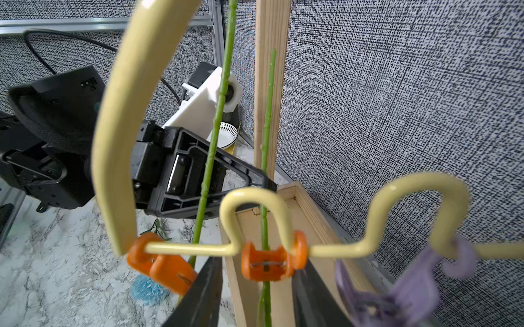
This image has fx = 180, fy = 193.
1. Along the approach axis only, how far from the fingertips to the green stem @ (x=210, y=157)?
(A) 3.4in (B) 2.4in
B
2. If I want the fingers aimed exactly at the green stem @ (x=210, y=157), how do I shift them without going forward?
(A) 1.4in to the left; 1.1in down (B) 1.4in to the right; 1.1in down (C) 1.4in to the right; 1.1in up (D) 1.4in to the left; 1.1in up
D
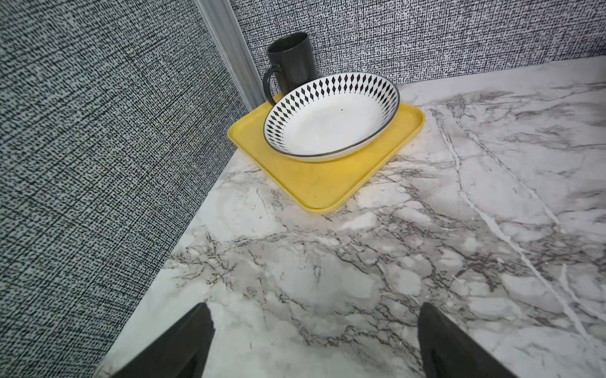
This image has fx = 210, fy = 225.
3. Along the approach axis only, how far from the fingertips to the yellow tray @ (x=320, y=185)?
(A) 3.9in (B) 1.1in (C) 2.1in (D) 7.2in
D
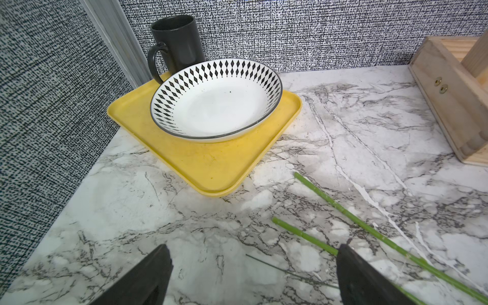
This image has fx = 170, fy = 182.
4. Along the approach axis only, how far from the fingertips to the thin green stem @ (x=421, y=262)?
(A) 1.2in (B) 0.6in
A
